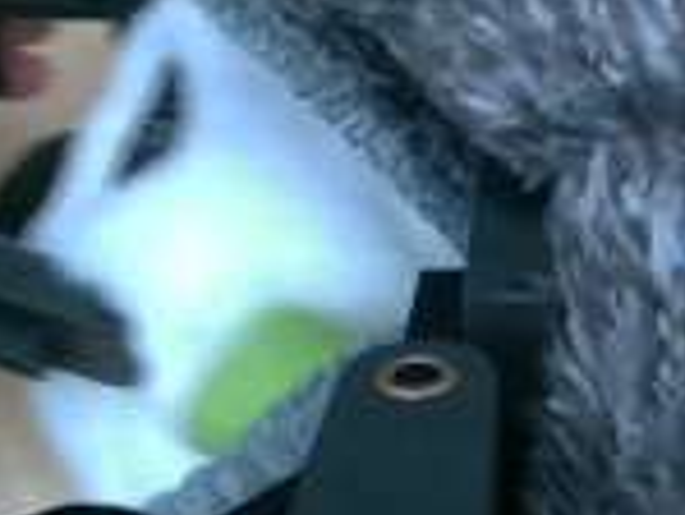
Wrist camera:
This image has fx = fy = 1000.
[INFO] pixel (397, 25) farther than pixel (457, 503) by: 1.2 in
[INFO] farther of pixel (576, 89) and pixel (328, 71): pixel (328, 71)
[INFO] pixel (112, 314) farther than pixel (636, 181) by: 4.1 in
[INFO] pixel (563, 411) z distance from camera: 3.0 in
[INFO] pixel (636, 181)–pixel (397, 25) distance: 1.1 in
